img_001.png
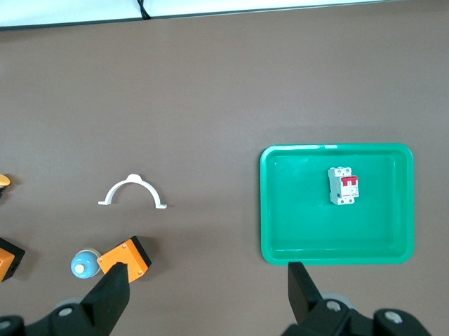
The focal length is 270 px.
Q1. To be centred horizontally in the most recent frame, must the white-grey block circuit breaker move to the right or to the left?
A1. left

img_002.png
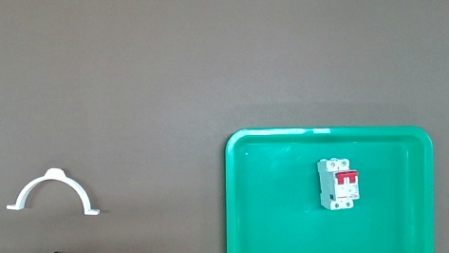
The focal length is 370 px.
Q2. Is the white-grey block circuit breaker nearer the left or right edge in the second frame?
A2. right

